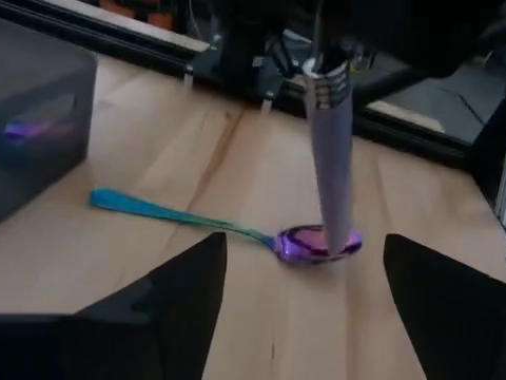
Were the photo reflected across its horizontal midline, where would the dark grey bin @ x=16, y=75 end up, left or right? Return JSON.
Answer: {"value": "left"}
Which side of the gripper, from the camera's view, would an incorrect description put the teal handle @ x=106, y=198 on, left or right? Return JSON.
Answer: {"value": "right"}
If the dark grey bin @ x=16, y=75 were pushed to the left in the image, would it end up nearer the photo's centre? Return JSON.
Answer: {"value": "no"}
